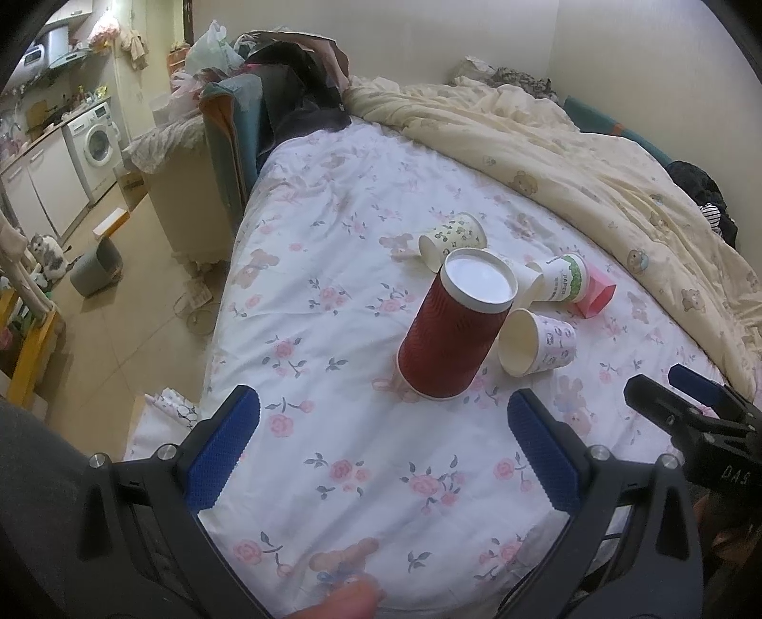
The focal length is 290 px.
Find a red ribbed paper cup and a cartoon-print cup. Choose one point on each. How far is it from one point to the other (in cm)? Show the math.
Red ribbed paper cup: at (458, 321), depth ≈ 20.4 cm
Cartoon-print cup: at (533, 342), depth ≈ 25.6 cm
Offset in the image plane ≈ 9.4 cm
Depth offset = 25.6 - 20.4 = 5.2 cm
Straight-line distance = √(offset in the image plane² + depth offset²) = √(9.4² + 5.2²) = 10.7 cm
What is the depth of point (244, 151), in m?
0.441
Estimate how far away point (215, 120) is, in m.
0.367
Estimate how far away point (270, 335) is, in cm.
27.7
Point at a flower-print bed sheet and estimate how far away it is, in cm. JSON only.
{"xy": [355, 478], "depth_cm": 20.5}
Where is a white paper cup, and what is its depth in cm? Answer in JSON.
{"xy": [565, 274], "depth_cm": 32.5}
